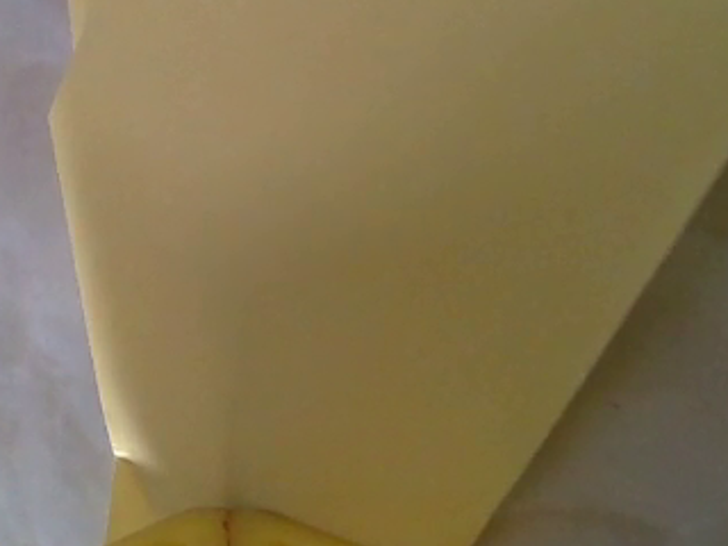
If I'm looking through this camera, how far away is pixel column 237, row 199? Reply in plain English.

It's 7.9 cm away.

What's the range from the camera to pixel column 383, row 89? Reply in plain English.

6.7 cm, roughly.

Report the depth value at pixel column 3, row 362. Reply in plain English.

Pixel column 3, row 362 sits about 11.6 cm away.

